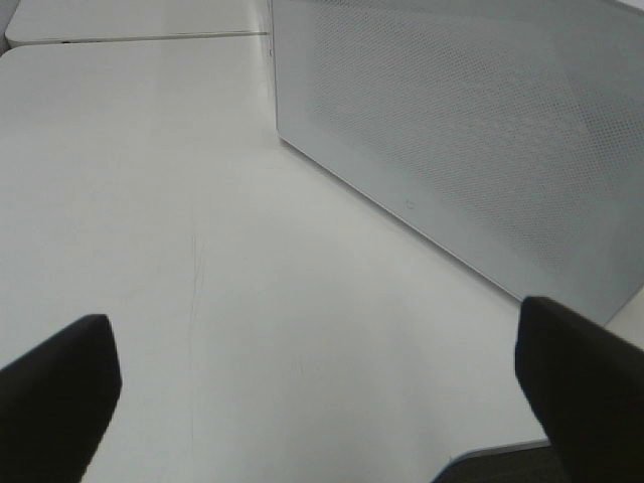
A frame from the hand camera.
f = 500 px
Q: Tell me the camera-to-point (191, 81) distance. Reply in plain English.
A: Measured from the camera, point (191, 81) is 0.624 meters away.
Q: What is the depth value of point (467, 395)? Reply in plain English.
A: Point (467, 395) lies at roughly 0.374 meters from the camera.
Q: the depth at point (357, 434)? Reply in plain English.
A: In camera coordinates, point (357, 434) has a depth of 0.353 meters.
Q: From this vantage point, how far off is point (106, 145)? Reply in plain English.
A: Measured from the camera, point (106, 145) is 0.542 meters away.
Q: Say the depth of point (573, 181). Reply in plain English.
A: Relative to the camera, point (573, 181) sits at a depth of 0.319 meters.
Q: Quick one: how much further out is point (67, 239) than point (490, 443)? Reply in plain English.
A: Along the optical axis, point (67, 239) is offset behind point (490, 443) by 0.104 meters.
